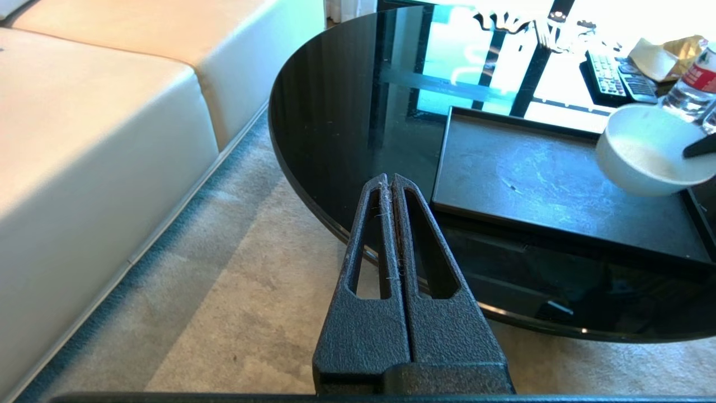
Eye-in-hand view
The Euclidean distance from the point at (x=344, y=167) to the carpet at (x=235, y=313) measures 51 centimeters.
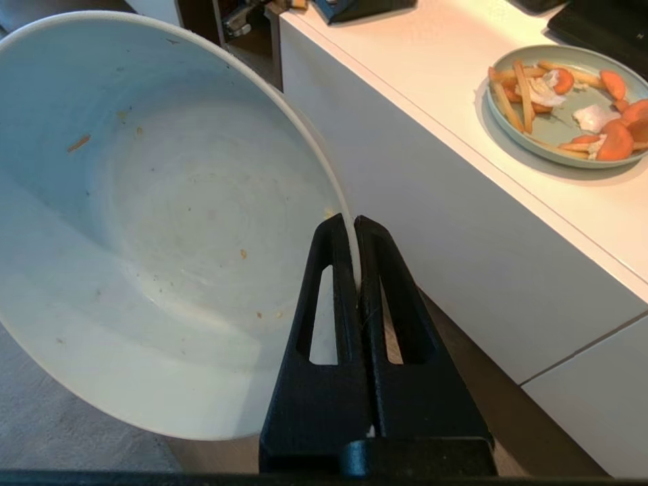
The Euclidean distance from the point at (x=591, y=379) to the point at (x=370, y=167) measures 39 centimeters.
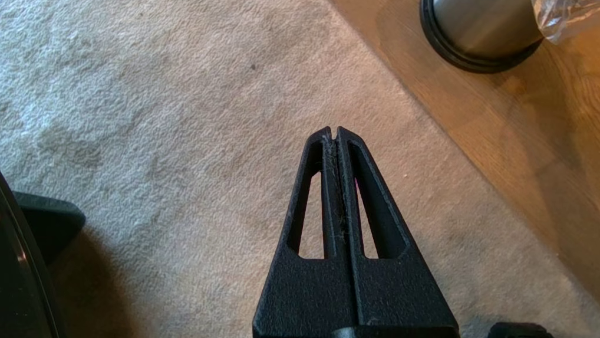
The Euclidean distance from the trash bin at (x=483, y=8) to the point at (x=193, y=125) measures 51 centimeters.
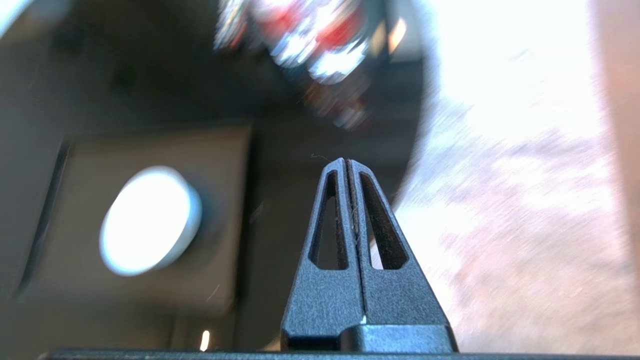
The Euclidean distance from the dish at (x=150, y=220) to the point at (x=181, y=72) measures 26 centimeters.
